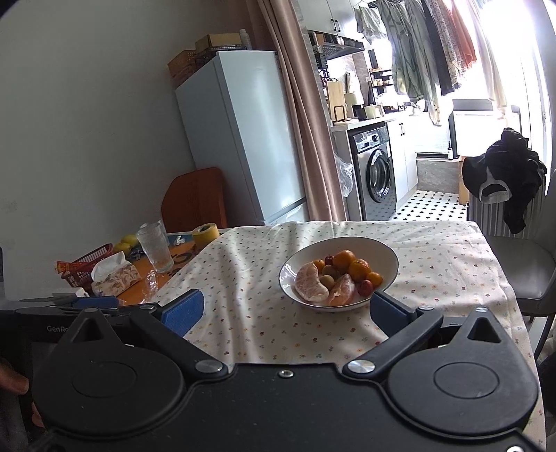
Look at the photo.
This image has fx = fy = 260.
Input: Let me know the depth of the white bowl @ column 384, row 252.
Output: About 17.4in.
Input: I want to know how far the oranges @ column 353, row 266 is from the camera.
Output: 16.7in.
Input: What is the depth value of the spot at pixel column 276, row 58?
Output: 46.4in or so.
Input: What depth does the camera see the spot at pixel column 198, row 325 at?
Output: Depth: 16.6in.
Input: If I'm looking through this camera, how far away is the spot at pixel column 222, row 244?
Output: It's 27.2in away.
